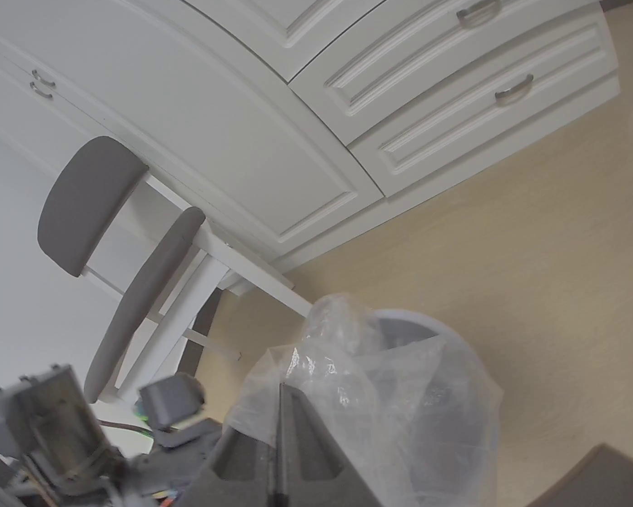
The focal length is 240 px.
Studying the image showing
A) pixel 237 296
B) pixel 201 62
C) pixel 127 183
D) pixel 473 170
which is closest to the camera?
pixel 201 62

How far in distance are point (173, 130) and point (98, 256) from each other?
0.787 m

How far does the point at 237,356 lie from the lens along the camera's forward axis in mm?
772

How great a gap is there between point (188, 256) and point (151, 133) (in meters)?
0.447

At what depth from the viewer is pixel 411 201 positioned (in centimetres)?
63.3

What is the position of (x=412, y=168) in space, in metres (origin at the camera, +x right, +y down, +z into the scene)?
(0.236, -0.203, 0.548)

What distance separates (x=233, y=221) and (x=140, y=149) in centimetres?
35.1

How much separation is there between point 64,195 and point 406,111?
857 millimetres

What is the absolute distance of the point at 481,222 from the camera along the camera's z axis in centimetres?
47.9

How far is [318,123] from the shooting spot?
0.486 meters

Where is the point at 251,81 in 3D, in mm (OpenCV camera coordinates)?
(-119, -359, 416)

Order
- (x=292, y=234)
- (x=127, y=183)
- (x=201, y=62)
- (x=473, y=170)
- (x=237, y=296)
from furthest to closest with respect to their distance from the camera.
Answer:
(x=237, y=296), (x=292, y=234), (x=473, y=170), (x=127, y=183), (x=201, y=62)

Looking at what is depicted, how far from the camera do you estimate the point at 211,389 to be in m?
0.766

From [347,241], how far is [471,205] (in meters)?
0.371

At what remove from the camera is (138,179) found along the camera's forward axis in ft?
1.627

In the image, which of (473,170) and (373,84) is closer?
(373,84)

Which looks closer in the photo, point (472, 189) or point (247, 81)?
point (247, 81)

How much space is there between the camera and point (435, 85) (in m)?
0.403

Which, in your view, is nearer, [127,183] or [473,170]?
[127,183]

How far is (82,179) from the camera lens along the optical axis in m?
0.413

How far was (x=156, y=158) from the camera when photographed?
1.752ft

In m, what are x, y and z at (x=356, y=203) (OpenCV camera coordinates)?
(0.109, -0.135, 0.642)

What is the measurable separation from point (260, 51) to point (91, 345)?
1113 mm
